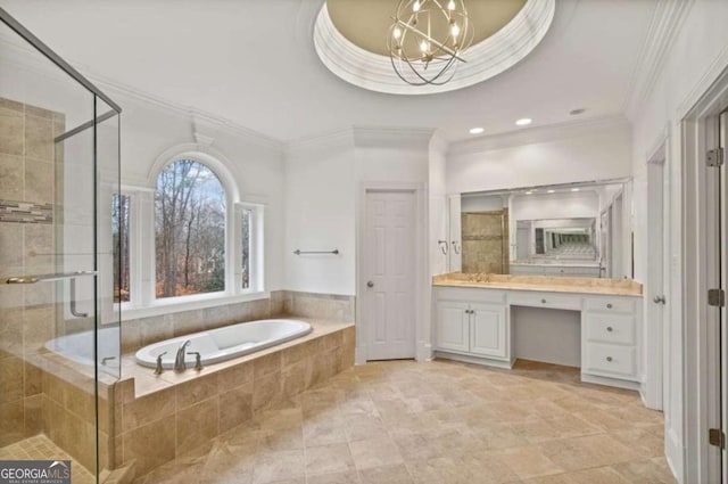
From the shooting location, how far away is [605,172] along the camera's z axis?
11.2 ft

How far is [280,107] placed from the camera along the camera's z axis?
3168 millimetres

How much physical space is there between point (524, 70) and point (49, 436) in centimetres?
395

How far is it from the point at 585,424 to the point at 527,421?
40cm

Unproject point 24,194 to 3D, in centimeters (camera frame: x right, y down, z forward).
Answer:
(-218, -31, 218)

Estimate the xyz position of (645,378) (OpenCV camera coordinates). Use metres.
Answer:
(2.29, 1.11, 2.77)

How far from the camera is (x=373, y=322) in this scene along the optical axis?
3789 millimetres

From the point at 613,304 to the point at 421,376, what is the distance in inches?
73.0

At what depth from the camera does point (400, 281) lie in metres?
3.84

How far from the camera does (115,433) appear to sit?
1.85 metres

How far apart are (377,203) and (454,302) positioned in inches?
54.8

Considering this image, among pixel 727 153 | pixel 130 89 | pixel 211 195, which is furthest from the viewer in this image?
pixel 211 195

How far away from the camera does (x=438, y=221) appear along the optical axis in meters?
4.04

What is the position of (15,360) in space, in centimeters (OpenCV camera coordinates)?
(-221, 75, 216)

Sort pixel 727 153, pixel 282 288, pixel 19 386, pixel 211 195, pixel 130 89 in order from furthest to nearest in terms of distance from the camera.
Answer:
pixel 282 288 → pixel 211 195 → pixel 130 89 → pixel 19 386 → pixel 727 153

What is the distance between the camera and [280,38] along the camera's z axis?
6.95 feet

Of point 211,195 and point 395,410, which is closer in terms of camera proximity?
point 395,410

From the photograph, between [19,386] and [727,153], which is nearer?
[727,153]

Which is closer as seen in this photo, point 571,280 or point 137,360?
point 137,360

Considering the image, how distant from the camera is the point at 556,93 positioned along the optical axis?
9.34 feet

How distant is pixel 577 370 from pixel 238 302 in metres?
3.61

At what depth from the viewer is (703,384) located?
170cm

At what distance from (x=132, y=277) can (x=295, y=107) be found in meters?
2.06
